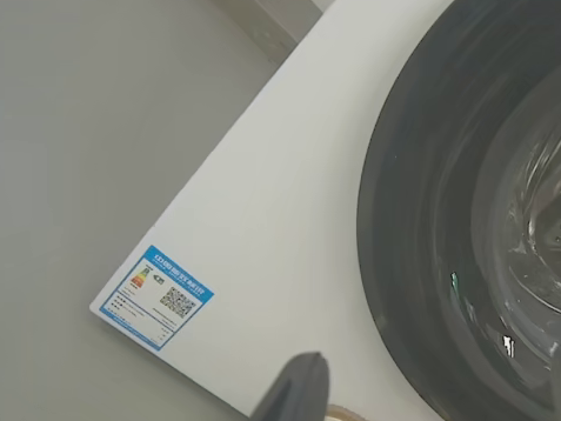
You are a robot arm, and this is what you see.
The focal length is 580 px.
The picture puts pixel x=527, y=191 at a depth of 454 millimetres.
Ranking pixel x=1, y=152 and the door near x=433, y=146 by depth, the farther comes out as pixel x=1, y=152.
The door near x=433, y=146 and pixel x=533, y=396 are 246 millimetres apart.
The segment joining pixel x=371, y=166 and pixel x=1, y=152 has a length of 472 millimetres.
